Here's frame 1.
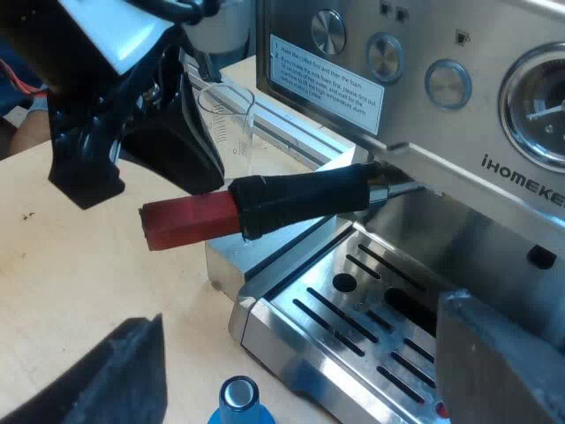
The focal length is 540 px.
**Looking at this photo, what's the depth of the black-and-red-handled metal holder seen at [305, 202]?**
It's about 282 millimeters away.

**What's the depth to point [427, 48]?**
209 millimeters.

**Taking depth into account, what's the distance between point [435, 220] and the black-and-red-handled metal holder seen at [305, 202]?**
Around 157 millimeters.

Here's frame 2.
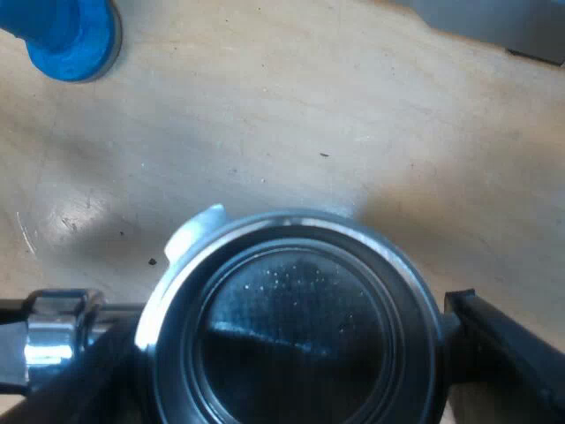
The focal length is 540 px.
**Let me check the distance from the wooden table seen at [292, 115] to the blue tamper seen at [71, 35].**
About 114 millimeters, straight-line.

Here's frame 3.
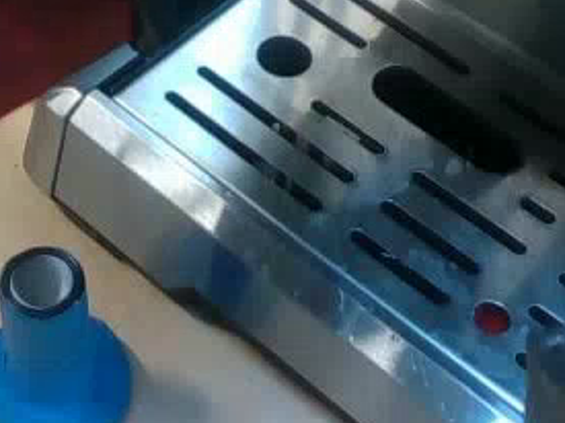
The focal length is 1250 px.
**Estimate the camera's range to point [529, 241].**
392 millimeters or so.

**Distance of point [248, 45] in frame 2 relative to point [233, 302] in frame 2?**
Straight line: 184 millimeters.

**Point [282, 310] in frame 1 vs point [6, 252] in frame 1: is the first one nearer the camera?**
Yes.

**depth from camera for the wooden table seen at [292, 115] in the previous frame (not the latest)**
The wooden table seen at [292, 115] in the previous frame (not the latest) sits about 263 millimeters away.

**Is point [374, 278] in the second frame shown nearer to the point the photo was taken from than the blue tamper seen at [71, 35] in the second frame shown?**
Yes.

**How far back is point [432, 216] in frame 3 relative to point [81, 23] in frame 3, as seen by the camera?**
by 160 millimeters

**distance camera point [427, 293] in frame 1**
Around 414 millimeters.

